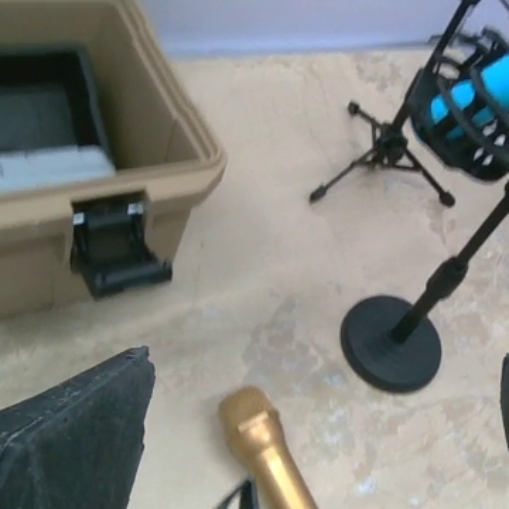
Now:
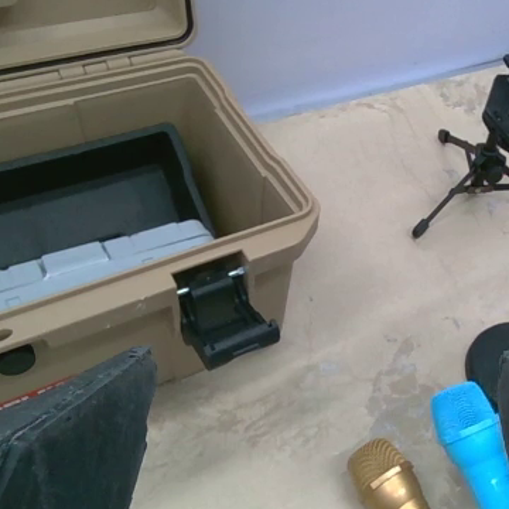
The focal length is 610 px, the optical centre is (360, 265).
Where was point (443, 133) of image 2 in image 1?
[353, 106]
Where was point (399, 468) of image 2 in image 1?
[266, 415]
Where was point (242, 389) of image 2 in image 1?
[122, 324]
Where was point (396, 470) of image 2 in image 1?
[264, 416]
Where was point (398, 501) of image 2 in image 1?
[261, 445]
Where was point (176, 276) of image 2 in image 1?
[74, 205]
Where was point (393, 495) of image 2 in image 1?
[258, 439]
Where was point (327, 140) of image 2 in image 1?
[239, 91]
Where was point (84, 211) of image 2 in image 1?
out of view
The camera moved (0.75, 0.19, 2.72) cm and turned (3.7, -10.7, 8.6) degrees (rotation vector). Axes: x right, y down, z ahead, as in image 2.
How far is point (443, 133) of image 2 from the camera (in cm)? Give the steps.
Same point in image 1: (353, 106)
Lens distortion: small
With the camera's turn undone = (353, 106) rotated by (-3.7, 10.7, -8.6) degrees = (446, 140)
Shift in y = 140 - 133 = 7 px, too small to triangulate
Depth ≈ 80.6 cm
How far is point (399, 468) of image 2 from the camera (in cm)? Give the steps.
Same point in image 1: (266, 415)
Lens distortion: small
With the camera's turn undone = (266, 415) rotated by (-3.7, 10.7, -8.6) degrees = (406, 460)
Shift in y = 460 - 468 = -8 px, too small to triangulate
Depth ≈ 46.0 cm
